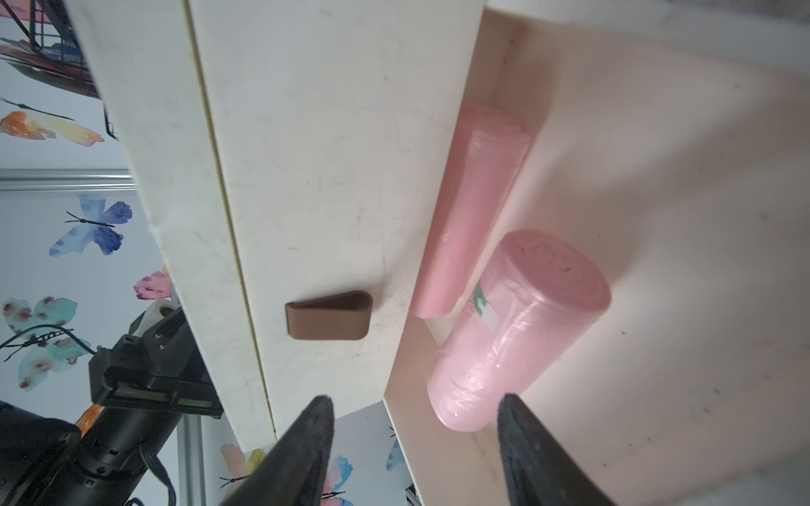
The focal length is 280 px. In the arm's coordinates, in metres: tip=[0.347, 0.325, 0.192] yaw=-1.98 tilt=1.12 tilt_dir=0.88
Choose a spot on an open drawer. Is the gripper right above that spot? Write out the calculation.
Open drawer: at (657, 176)
Where the gripper would land: (541, 362)
Gap right in the image ≈ 0.018 m
Gap up in the image ≈ 0.074 m
Image right, in the arm's axes = (cos(yaw), sin(yaw)) = (cos(-1.98), sin(-1.98)) = (-0.398, -0.917)
Image up, in the arm's axes = (-sin(yaw), cos(yaw)) = (0.917, -0.398)
Move = gap right * image right + gap up * image up = 0.018 * (-0.398, -0.917) + 0.074 * (0.917, -0.398) = (0.061, -0.046) m
New position = tip + move = (0.347, 0.325) + (0.061, -0.046) = (0.408, 0.279) m
Length of the move = sqrt(0.061^2 + (-0.046)^2) = 0.076 m
Lined up (within 0.02 m)? 0.076 >= 0.02, so no
